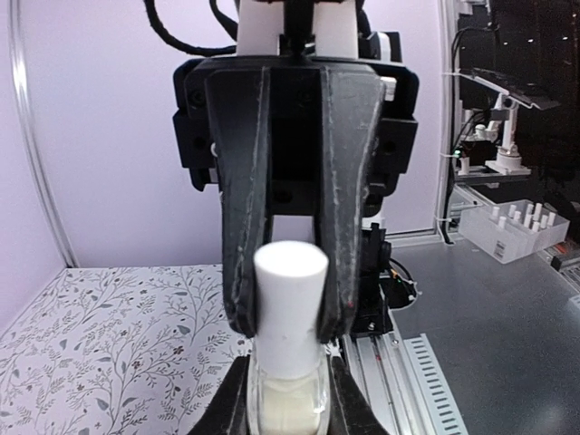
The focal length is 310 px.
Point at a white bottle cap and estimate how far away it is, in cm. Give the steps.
Location: (291, 267)
Opposite edges: (257, 310), (318, 310)
Apparent span = 318 - 257 = 61 px
Real span: about 1.3 cm
Distance from the camera = focal length * real span / apparent span = 310 * 1.3 / 61 = 6.6 cm
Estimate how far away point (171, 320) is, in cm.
51.5
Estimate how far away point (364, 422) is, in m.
0.06
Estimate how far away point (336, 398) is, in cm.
6.4
